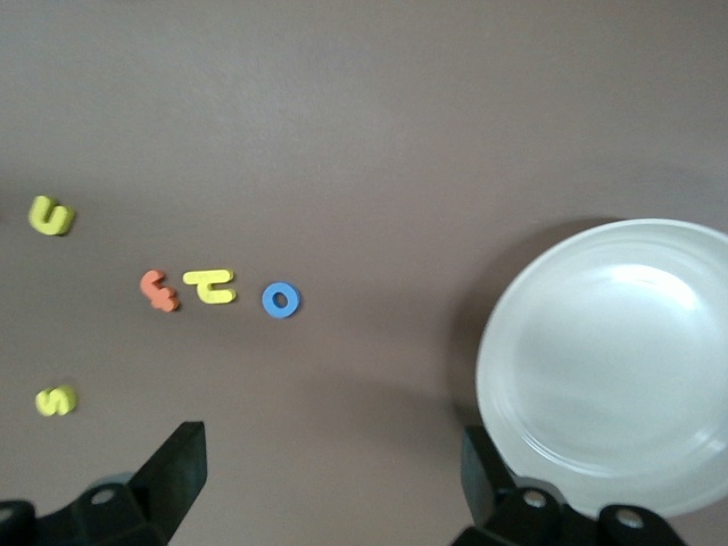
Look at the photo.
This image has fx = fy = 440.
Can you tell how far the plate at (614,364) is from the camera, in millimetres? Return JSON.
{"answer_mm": 296}

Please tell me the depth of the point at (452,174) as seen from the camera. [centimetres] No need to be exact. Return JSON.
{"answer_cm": 29}

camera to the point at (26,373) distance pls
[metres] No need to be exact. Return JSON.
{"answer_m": 0.34}

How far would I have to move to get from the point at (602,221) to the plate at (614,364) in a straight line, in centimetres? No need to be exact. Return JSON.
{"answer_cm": 10}

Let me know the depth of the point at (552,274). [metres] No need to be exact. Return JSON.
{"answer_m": 0.28}

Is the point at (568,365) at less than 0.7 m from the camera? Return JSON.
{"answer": true}

